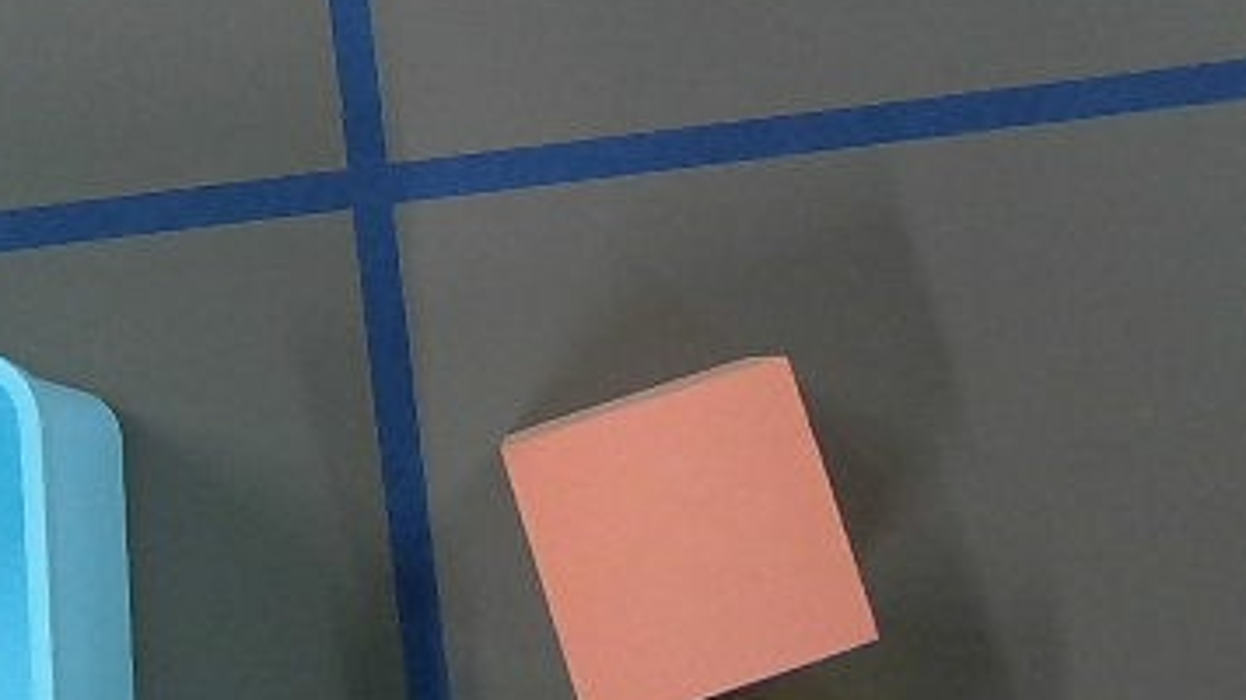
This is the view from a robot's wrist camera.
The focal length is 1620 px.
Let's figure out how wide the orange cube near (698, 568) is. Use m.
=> 0.062 metres
